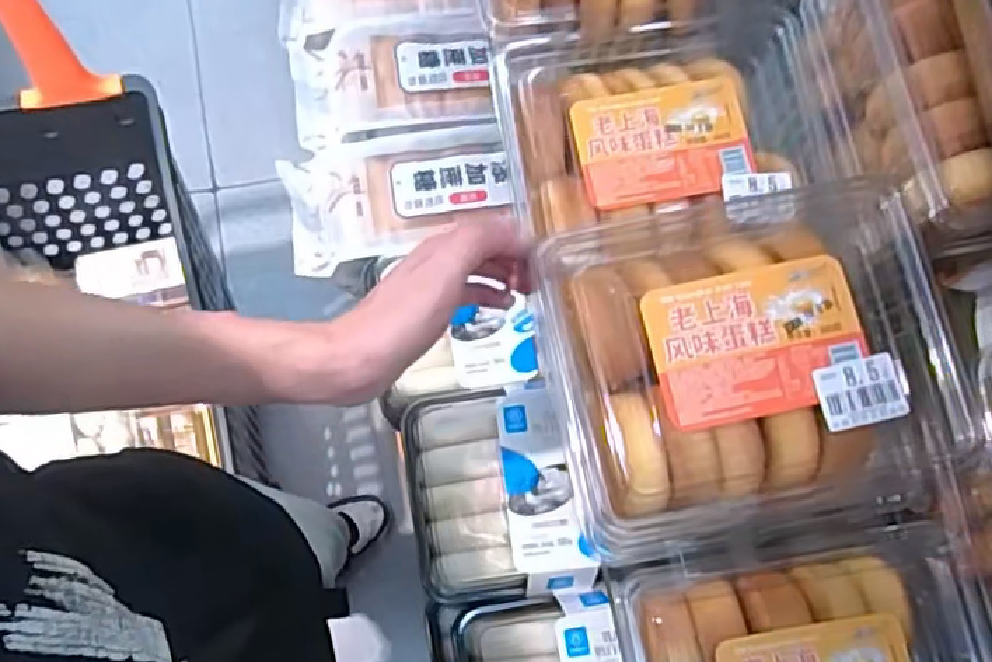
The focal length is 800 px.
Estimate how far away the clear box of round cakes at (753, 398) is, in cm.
40.4
